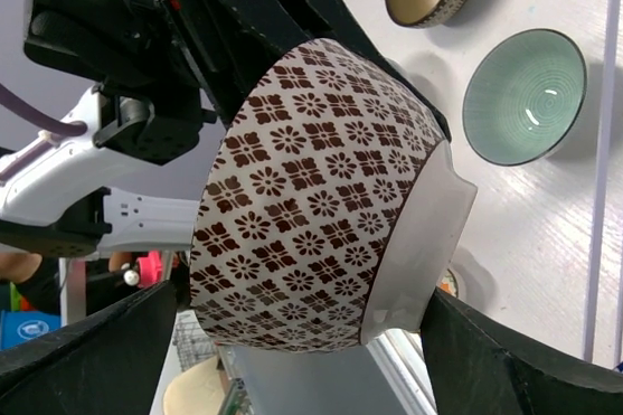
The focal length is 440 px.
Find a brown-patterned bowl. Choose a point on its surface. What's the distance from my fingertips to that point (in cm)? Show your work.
Where the fingertips would meet: at (295, 291), depth ≈ 14.9 cm
Brown-patterned bowl: at (336, 206), depth ≈ 10.4 cm
Ahead = object depth − fingertip depth = 10.4 − 14.9 = -4.5 cm
Right of the fingertips ≈ 1.1 cm
Down from the fingertips ≈ -2.6 cm
Straight-line distance = √(ahead² + right² + down²) = √((-4.5)² + 1.1² + (-2.6)²) = 5.3 cm
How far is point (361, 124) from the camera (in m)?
0.109
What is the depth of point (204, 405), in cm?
163.5
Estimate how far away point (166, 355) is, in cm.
14.0
